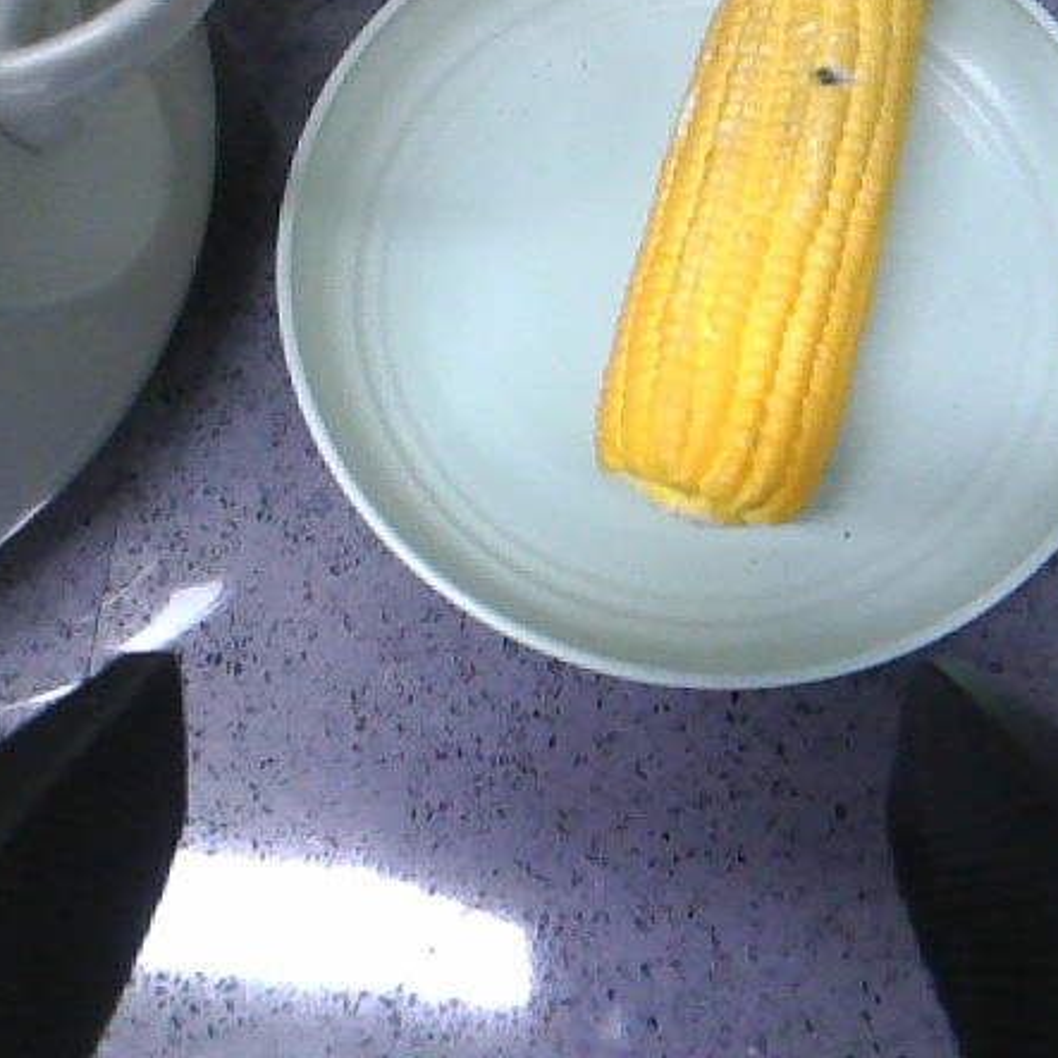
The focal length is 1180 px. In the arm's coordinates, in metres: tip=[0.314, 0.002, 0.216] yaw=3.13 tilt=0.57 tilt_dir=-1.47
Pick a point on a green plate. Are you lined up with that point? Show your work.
Green plate: at (474, 168)
Going straight down, the gripper lands at: (581, 708)
Offset right in the image: about -0.029 m
Offset up in the image: about 0.131 m
Image right, in the arm's axes = (cos(yaw), sin(yaw)) = (cos(3.13), sin(3.13)) = (-1.000, 0.012)
Image up, in the arm's axes = (-sin(yaw), cos(yaw)) = (-0.012, -1.000)
Move = offset right * image right + offset up * image up = -0.029 * (-1.000, 0.012) + 0.131 * (-0.012, -1.000) = (0.027, -0.131) m
New position = tip + move = (0.314, 0.002) + (0.027, -0.131) = (0.341, -0.129) m
Distance to move = sqrt(0.027^2 + (-0.131)^2) = 0.134 m
Lined up (within 0.02 m)? 0.134 >= 0.02, so no
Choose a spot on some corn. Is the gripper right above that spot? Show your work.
Corn: at (724, 400)
Going straight down, the gripper lands at: (581, 708)
Offset right in the image: about 0.028 m
Offset up in the image: about 0.062 m
Image right, in the arm's axes = (cos(yaw), sin(yaw)) = (cos(3.13), sin(3.13)) = (-1.000, 0.012)
Image up, in the arm's axes = (-sin(yaw), cos(yaw)) = (-0.012, -1.000)
Move = offset right * image right + offset up * image up = 0.028 * (-1.000, 0.012) + 0.062 * (-0.012, -1.000) = (-0.029, -0.062) m
New position = tip + move = (0.314, 0.002) + (-0.029, -0.062) = (0.285, -0.060) m
Distance to move = sqrt((-0.029)^2 + (-0.062)^2) = 0.068 m
Lined up (within 0.02 m)? 0.068 >= 0.02, so no
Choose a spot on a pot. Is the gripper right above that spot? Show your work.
Pot: at (3, 127)
Going straight down, the gripper lands at: (581, 708)
Offset right in the image: about -0.090 m
Offset up in the image: about 0.090 m
Image right, in the arm's axes = (cos(yaw), sin(yaw)) = (cos(3.13), sin(3.13)) = (-1.000, 0.012)
Image up, in the arm's axes = (-sin(yaw), cos(yaw)) = (-0.012, -1.000)
Move = offset right * image right + offset up * image up = -0.090 * (-1.000, 0.012) + 0.090 * (-0.012, -1.000) = (0.089, -0.091) m
New position = tip + move = (0.314, 0.002) + (0.089, -0.091) = (0.403, -0.089) m
Distance to move = sqrt(0.089^2 + (-0.091)^2) = 0.127 m
Lined up (within 0.02 m)? 0.127 >= 0.02, so no
